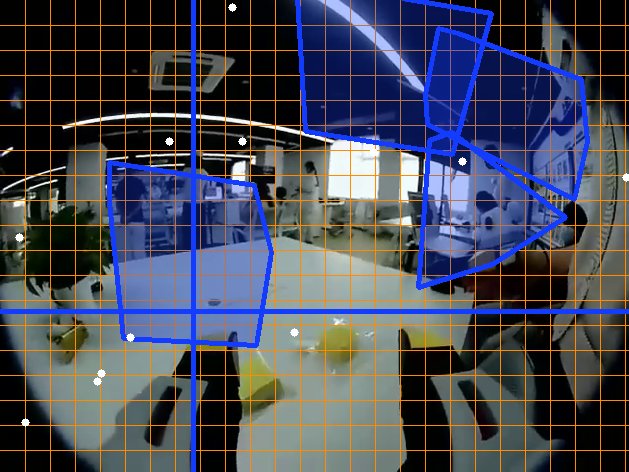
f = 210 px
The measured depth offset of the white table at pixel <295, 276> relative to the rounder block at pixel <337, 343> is 16 inches.
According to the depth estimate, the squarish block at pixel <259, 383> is 10 inches from the camera.
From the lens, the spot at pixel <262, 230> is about 102 inches away.
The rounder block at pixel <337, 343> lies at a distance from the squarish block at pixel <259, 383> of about 7 inches.
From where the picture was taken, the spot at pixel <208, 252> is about 39 inches away.
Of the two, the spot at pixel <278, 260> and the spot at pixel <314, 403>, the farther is the spot at pixel <278, 260>.
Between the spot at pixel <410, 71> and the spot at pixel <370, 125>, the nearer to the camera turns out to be the spot at pixel <410, 71>.
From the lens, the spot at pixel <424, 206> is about 39 inches away.
